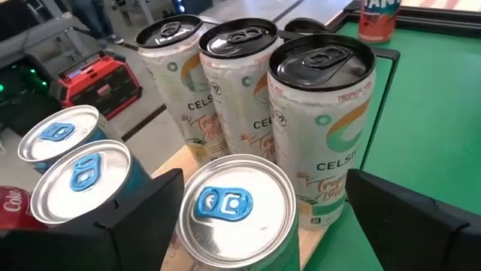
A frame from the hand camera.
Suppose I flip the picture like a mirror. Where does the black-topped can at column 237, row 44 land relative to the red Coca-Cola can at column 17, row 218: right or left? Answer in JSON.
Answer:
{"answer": "left"}
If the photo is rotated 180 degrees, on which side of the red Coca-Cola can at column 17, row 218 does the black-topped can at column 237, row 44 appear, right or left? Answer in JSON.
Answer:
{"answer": "left"}
